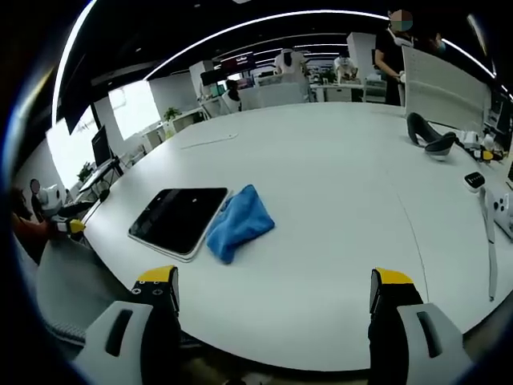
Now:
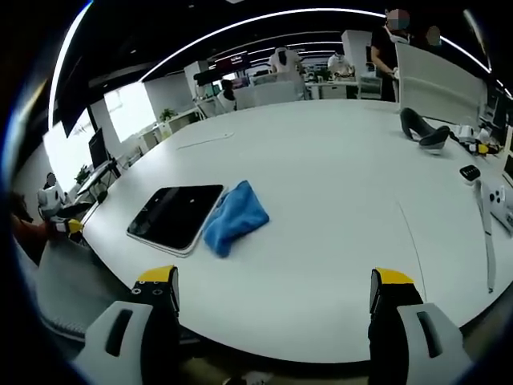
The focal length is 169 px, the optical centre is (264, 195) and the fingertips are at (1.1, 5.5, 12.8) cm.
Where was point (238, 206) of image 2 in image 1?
[242, 211]
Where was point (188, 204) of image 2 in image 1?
[191, 203]
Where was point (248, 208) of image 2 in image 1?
[253, 213]
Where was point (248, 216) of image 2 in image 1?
[253, 221]
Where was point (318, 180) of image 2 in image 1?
[324, 184]
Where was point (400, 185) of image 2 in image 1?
[405, 192]
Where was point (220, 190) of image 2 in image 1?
[225, 193]
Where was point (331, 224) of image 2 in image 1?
[337, 229]
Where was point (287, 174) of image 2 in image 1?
[293, 178]
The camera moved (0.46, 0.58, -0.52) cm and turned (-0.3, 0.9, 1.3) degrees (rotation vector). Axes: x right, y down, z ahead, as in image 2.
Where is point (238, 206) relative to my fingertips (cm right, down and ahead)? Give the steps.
In image 1: (242, 211)
Lens distortion: small
Corrected for the turn = (242, 211) rotated by (0.3, -0.9, -1.3) degrees = (240, 211)
Parallax in y = 211 - 206 = 5 px, too small to triangulate
Depth by eye ≈ 24.7 cm
Right of the camera = (x - centre x) × depth / focal length = (238 - 264) × 24.7 / 169 = -3.8 cm
Down from the camera = (y - centre y) × depth / focal length = (206 - 195) × 24.7 / 169 = 1.6 cm
From the fingertips = (right, down, depth) - fingertips = (-3.8, 1.6, 24.7) - (1.1, 5.5, 12.8) = (-4.9, -3.9, 11.9) cm
Between the fingers? no
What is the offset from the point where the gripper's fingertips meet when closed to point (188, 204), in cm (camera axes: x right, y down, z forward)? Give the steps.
In image 1: (191, 203)
Lens distortion: small
Corrected for the turn = (191, 203) rotated by (0.3, -0.9, -1.3) degrees = (188, 204)
Parallax in x = 188 - 188 = 0 px, too small to triangulate
Depth by eye ≈ 31.1 cm
Right of the camera ≈ -15.1 cm
Down from the camera ≈ 1.8 cm
From the fingertips = (right, down, depth) - fingertips = (-15.1, 1.8, 31.1) - (1.1, 5.5, 12.8) = (-16.2, -3.7, 18.3) cm
Between the fingers? no
